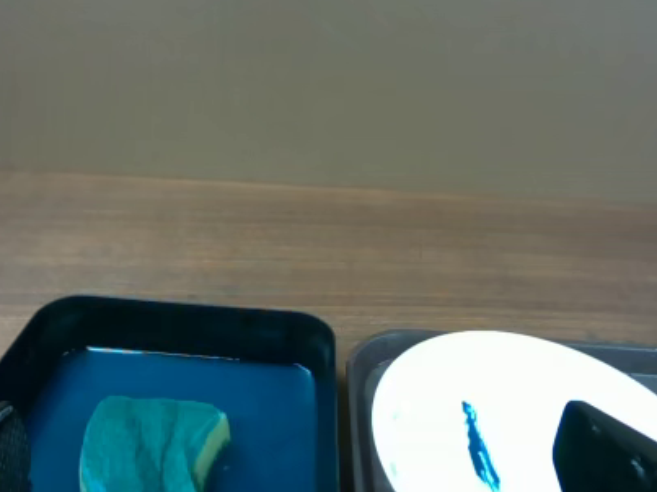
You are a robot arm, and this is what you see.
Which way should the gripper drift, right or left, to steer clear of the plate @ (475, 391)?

left

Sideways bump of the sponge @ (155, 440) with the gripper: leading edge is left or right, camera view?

left

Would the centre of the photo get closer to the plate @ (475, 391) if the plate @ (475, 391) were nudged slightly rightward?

no

